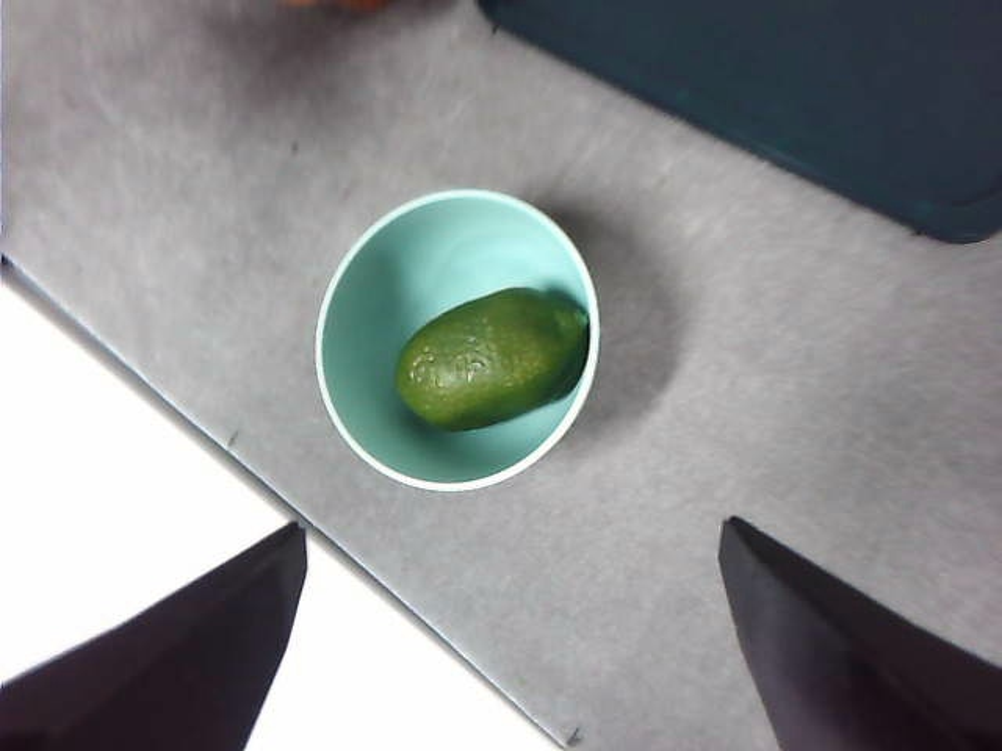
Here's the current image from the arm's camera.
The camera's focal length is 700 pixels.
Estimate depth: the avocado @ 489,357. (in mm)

269 millimeters, roughly.

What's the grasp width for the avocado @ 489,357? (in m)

Approximately 0.049 meters.

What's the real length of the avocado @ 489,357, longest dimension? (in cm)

8.3 centimeters.

